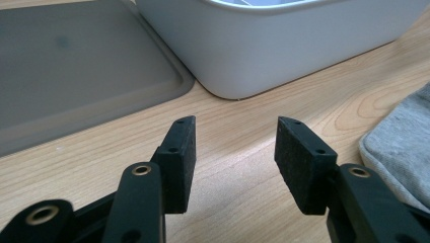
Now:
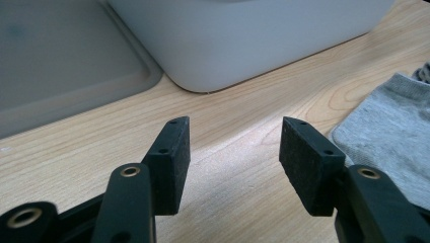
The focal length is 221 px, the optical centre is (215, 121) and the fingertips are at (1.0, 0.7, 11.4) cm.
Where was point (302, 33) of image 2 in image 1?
[330, 42]
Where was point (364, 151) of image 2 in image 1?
[399, 159]
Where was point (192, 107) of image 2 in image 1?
[223, 113]
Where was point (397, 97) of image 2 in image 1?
[429, 106]
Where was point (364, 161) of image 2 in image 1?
[399, 169]
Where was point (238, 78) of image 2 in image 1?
[267, 85]
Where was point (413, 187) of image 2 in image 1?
out of view
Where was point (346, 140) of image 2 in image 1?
[378, 147]
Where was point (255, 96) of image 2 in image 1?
[283, 103]
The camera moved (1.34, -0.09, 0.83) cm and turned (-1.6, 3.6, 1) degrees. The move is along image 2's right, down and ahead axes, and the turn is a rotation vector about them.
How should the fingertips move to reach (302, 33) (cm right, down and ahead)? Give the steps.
Same point in image 1: (330, 42)
Lens distortion: small
Without the rotation = (330, 42) rotated by (1.6, -3.6, -1) degrees = (313, 36)
Parallax in x = 313 − 302 = 11 px
Pixels from centre = 313 − 215 = 98 px
Depth = (focal length × move right − pixels from centre × move ahead) / parallax = (221 × 1.34 − 98 × 0.83) / 11 = (296.14 − 81.34) / 11 = 214.8 / 11 = 19.5 cm
Right of the camera = (x − centre x) × depth / focal length = (302 − 215) × 19.5 / 221 = 7.7 cm
Down from the camera = (y − centre y) × depth / focal length = (33 − 121) × 19.5 / 221 = -7.8 cm
From the fingertips = (right, down, depth) − fingertips = (7.7, -7.8, 19.5) − (1.0, 0.7, 11.4) = (6.7, -8.5, 8.1) cm
Would closing now pinch that exact spot? no
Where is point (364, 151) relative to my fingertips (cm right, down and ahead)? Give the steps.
Same point in image 1: (399, 159)
Lens distortion: small
Without the rotation = (399, 159) rotated by (1.6, -3.6, -1) degrees = (376, 148)
Parallax in x = 376 − 364 = 12 px
Pixels from centre = 376 − 215 = 161 px
Depth = (focal length × move right − pixels from centre × move ahead) / parallax = (221 × 1.34 − 161 × 0.83) / 12 = (296.14 − 133.63) / 12 = 162.51 / 12 = 13.5 cm
Right of the camera = (x − centre x) × depth / focal length = (364 − 215) × 13.5 / 221 = 9.1 cm
Down from the camera = (y − centre y) × depth / focal length = (151 − 121) × 13.5 / 221 = 1.8 cm
From the fingertips = (right, down, depth) − fingertips = (9.1, 1.8, 13.5) − (1.0, 0.7, 11.4) = (8.1, 1.1, 2.1) cm
Would closing now pinch that exact spot? no
